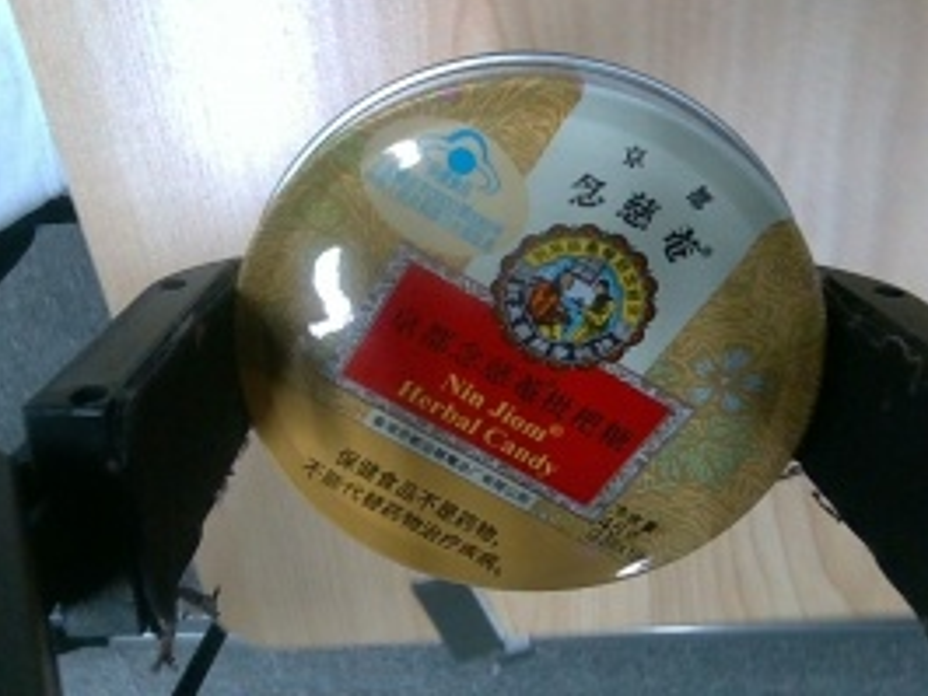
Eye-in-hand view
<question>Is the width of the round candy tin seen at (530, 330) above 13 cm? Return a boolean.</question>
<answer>False</answer>
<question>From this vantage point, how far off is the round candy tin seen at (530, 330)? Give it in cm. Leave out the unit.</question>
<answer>8.3</answer>
